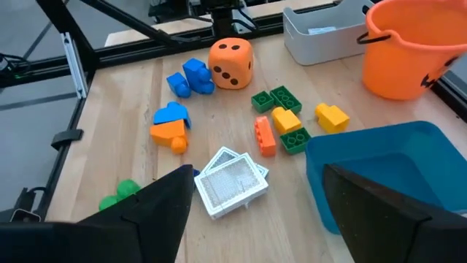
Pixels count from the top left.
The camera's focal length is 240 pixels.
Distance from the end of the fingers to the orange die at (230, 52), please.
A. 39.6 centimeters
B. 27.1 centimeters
A

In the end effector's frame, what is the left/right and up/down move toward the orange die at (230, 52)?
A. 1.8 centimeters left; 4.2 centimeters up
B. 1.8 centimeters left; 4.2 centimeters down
A

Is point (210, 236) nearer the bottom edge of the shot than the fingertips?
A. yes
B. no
A

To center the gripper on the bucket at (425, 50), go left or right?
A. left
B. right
B

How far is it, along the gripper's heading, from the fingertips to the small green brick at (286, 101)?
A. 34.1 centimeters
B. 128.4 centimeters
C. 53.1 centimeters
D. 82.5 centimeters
A

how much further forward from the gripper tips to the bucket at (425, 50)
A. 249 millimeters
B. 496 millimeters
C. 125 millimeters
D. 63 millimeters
A

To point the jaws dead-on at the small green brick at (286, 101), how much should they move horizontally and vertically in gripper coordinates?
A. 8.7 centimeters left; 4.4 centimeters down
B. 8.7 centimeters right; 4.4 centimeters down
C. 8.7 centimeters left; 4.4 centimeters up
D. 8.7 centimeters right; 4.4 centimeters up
B

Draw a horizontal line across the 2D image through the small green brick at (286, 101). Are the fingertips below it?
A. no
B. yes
B

